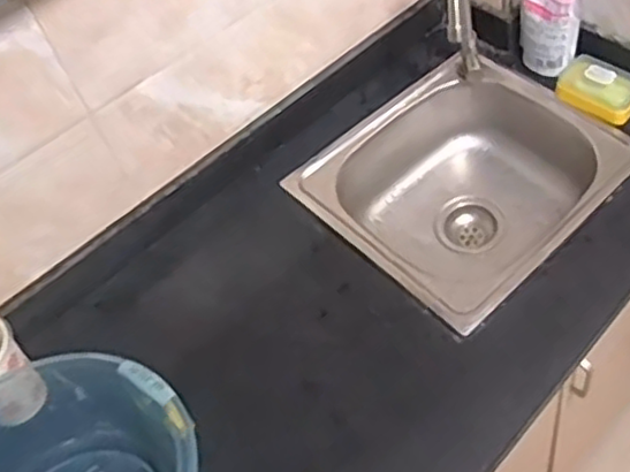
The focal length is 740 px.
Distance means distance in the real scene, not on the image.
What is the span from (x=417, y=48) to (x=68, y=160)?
0.581 metres

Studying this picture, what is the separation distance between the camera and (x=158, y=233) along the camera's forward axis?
1040 millimetres

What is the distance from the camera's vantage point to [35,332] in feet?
3.227

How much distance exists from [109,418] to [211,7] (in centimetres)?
49.0

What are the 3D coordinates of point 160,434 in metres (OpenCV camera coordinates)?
(-0.156, 0.208, 0.857)

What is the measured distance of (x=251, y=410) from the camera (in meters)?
0.886

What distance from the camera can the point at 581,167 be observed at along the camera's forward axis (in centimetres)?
108.1

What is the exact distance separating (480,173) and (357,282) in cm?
37.0

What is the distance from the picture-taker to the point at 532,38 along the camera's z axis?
1.134m

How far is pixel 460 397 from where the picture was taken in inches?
34.02

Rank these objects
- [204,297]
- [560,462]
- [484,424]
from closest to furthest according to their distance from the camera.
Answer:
[484,424], [204,297], [560,462]

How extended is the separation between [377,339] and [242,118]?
1.249 feet

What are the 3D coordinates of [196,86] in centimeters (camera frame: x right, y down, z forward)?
(-14.8, -19.4, 100.1)

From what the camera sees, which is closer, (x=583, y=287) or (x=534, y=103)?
(x=583, y=287)

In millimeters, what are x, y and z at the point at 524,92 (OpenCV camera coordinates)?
(332, -228, 1137)

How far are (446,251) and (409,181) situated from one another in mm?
156

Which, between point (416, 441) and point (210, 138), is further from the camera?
point (210, 138)

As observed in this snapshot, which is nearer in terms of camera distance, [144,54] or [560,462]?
[144,54]

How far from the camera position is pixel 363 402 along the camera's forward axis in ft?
2.917

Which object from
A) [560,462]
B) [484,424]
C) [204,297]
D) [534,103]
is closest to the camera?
[484,424]

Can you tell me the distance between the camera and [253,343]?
3.054 ft

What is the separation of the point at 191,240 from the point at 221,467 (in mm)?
305

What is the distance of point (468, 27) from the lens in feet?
3.711
